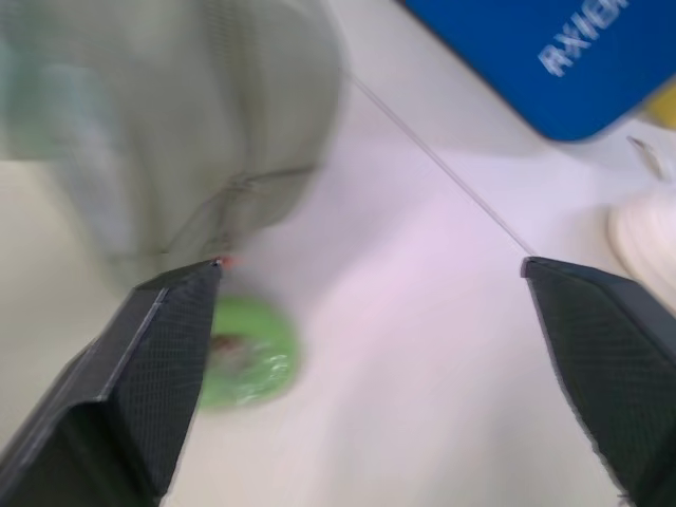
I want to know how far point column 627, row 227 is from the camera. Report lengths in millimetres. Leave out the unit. 302
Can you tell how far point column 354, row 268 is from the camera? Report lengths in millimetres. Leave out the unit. 224
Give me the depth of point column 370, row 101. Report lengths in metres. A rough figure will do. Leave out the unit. 0.32
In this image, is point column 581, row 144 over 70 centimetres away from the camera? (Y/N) N.
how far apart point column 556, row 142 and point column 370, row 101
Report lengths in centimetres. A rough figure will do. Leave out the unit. 18
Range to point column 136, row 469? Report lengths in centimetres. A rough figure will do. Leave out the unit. 6
